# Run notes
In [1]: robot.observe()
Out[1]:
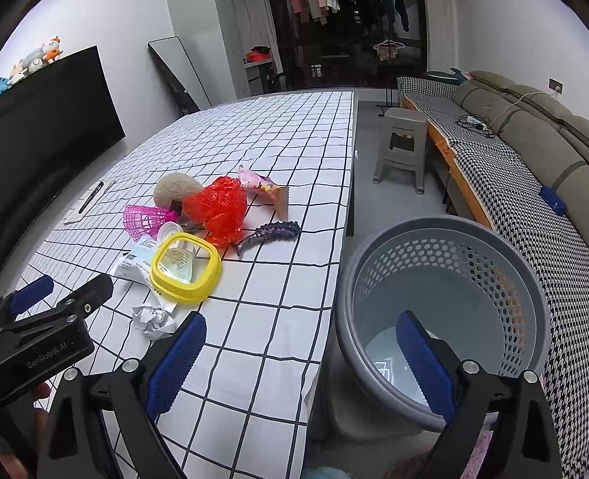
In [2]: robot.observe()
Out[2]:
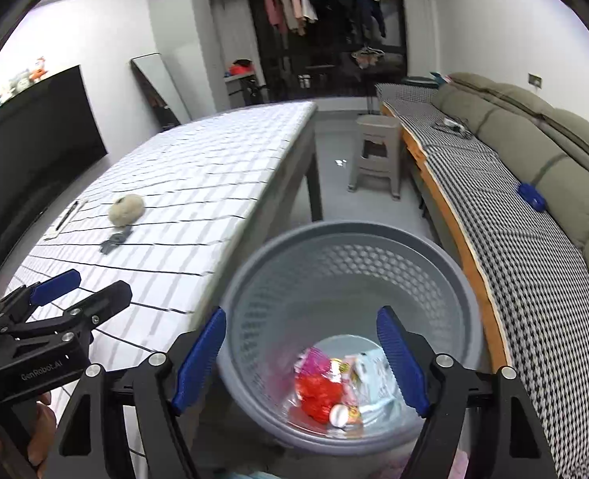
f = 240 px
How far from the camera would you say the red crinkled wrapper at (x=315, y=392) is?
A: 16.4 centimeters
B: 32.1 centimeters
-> B
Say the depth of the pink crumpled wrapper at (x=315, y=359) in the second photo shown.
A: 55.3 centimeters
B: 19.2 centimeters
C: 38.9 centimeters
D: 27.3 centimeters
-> C
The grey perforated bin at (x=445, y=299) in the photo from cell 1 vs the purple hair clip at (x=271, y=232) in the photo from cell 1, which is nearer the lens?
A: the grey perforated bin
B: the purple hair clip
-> B
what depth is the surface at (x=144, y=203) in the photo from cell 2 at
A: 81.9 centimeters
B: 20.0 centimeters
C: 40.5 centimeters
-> C
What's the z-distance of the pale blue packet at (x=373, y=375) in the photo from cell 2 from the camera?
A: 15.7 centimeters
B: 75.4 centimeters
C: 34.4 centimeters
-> C
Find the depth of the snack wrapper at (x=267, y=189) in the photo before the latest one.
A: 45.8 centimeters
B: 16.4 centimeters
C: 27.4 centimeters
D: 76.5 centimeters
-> C
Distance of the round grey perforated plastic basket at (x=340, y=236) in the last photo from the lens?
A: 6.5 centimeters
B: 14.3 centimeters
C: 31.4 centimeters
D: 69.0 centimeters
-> C
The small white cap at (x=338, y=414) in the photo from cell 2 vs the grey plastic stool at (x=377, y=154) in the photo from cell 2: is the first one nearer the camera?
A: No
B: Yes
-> B
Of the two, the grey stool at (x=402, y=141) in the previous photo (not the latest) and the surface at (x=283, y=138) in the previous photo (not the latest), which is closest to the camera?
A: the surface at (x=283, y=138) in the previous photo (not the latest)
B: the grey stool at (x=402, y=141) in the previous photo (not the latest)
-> A
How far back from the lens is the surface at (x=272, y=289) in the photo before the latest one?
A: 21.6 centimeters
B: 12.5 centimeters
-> A
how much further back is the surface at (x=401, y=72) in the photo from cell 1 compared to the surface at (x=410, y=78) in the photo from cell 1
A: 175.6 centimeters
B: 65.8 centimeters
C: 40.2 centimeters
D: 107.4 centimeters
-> B
